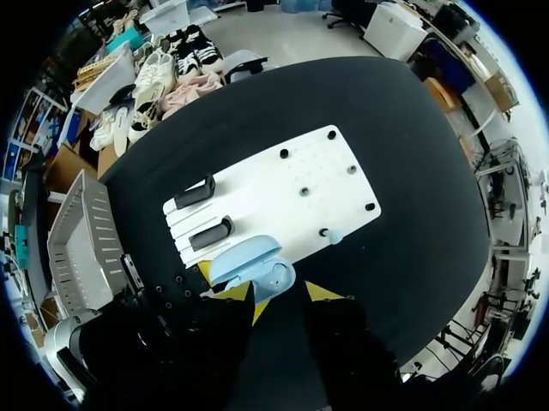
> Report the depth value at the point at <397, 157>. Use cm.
25.8 centimeters
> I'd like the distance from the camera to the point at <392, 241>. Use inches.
9.8 inches
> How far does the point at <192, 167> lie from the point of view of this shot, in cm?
25.3 centimeters
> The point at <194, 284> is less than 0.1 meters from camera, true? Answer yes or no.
No
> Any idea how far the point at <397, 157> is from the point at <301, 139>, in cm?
17.7 centimeters
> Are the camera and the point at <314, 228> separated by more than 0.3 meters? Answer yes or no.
No
